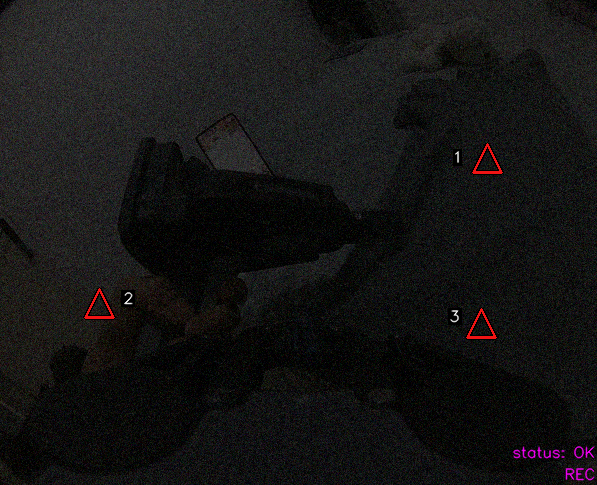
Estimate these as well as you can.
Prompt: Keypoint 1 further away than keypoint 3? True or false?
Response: True

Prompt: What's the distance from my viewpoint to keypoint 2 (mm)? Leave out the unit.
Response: 1219

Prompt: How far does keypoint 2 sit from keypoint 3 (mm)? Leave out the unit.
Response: 1657

